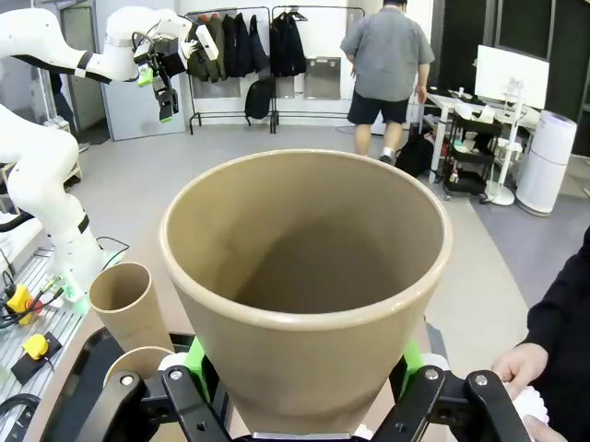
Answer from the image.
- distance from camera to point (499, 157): 94.9 inches
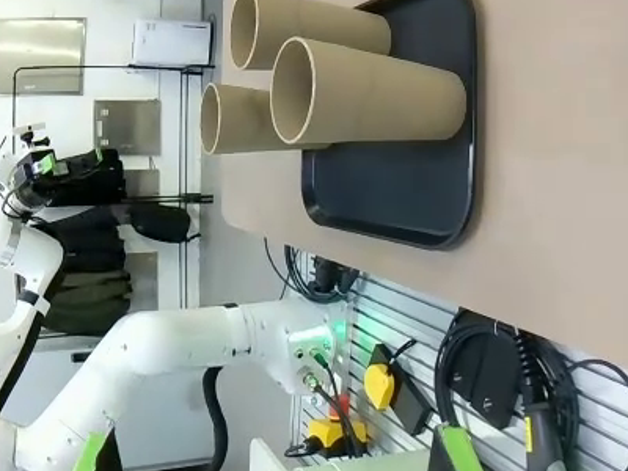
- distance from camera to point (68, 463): 31.8 inches
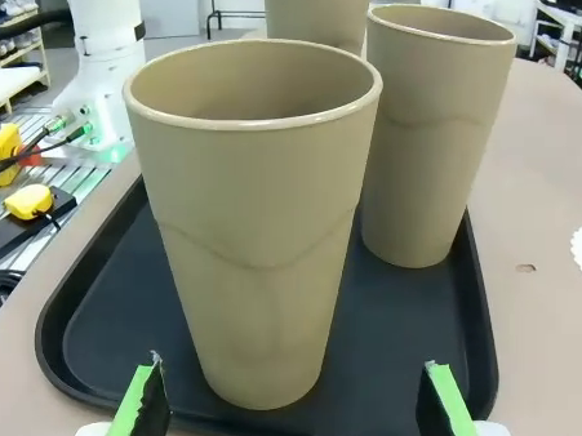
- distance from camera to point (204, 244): 5.9 inches
